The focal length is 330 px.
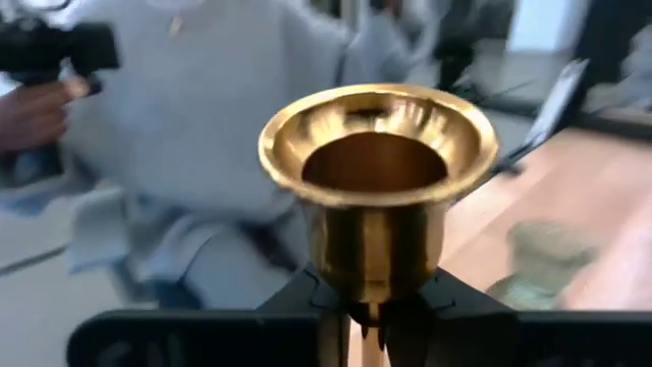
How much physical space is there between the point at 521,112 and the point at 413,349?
0.679 m

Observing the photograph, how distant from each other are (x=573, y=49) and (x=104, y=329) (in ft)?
2.221

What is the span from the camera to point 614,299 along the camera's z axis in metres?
0.251

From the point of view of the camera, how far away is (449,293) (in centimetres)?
6.3

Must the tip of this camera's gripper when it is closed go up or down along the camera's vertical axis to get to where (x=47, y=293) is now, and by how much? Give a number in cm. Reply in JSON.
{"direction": "down", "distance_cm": 37.7}

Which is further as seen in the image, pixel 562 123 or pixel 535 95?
pixel 535 95

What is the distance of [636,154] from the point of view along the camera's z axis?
0.475 meters

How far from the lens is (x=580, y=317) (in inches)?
1.33

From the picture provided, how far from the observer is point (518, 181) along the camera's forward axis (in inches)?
16.41

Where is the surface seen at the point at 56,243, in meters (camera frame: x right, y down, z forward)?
(-1.189, 0.254, 1.427)

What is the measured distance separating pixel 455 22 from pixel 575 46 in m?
0.220

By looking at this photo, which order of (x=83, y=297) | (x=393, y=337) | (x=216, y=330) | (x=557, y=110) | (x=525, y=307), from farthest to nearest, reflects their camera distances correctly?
1. (x=83, y=297)
2. (x=557, y=110)
3. (x=525, y=307)
4. (x=393, y=337)
5. (x=216, y=330)

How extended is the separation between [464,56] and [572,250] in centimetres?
61.4

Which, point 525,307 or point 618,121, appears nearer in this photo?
point 525,307

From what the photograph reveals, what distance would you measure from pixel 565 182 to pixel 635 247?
0.409 ft

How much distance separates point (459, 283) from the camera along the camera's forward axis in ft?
0.221

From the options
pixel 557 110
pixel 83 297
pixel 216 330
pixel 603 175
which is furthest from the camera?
pixel 83 297

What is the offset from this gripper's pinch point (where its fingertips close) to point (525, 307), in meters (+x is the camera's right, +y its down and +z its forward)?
(0.104, 0.052, 0.080)

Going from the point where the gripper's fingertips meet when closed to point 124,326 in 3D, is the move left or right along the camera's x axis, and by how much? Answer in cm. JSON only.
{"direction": "left", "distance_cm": 3.2}

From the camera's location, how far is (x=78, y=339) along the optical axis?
1.39 inches

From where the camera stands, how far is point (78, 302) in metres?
1.152

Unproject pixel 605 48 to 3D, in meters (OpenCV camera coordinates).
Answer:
(0.424, -0.208, 0.496)

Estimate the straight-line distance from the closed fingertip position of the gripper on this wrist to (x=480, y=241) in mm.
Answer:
254

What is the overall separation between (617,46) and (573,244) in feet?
1.647

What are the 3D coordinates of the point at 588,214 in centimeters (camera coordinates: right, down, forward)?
(28.0, 3.2, 34.9)

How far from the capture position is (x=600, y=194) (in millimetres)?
385

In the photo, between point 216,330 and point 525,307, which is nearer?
point 216,330
